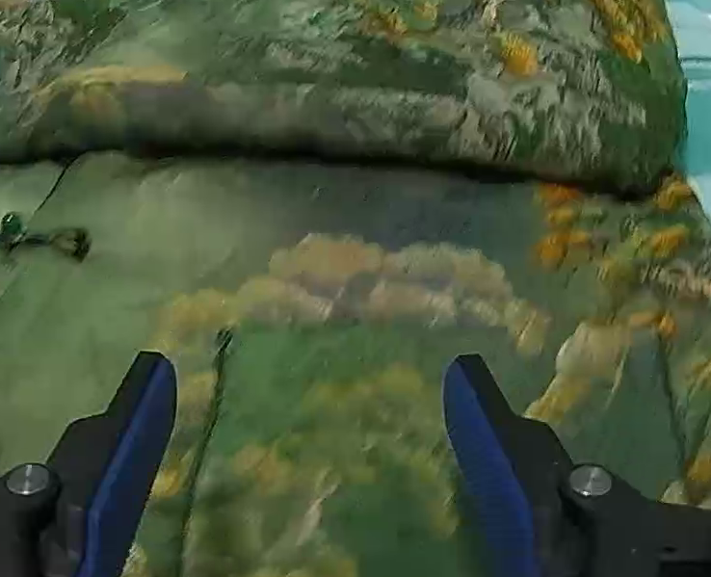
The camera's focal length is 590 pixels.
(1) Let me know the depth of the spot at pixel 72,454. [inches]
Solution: 3.2 in.
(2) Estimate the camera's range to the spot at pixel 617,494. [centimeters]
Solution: 7.7 cm.
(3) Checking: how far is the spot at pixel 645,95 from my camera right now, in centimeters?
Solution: 21.9 cm.
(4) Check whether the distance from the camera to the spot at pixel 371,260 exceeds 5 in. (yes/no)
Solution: Yes.
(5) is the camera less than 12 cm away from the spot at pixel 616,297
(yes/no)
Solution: No.
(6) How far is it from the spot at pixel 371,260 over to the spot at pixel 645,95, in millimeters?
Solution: 137 mm.
